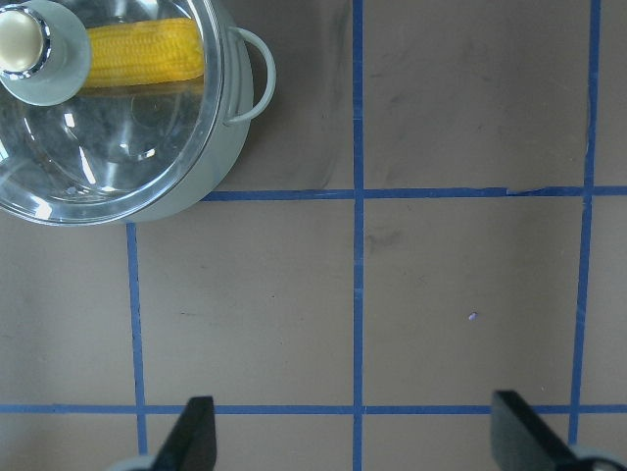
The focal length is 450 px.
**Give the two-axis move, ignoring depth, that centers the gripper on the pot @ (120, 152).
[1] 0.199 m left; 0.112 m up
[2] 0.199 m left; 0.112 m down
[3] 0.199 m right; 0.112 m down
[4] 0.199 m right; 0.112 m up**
[1]

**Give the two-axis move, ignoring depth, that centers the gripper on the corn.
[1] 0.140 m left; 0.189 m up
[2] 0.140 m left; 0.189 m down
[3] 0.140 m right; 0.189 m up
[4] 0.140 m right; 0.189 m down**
[1]

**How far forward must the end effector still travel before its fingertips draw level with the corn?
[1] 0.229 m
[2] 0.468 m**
[1]

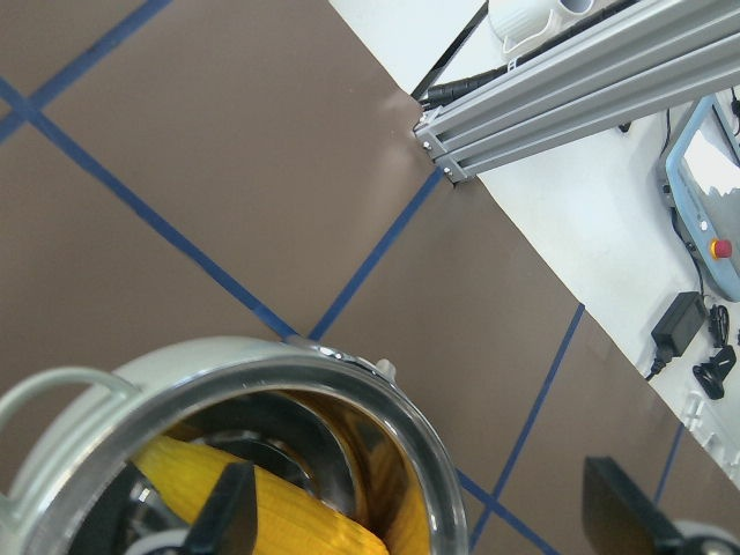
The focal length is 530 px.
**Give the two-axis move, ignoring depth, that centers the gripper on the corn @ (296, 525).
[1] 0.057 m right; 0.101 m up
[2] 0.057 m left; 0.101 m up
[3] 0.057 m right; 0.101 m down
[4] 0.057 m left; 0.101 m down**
[4]

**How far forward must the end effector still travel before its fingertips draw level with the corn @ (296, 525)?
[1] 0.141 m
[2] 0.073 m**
[1]

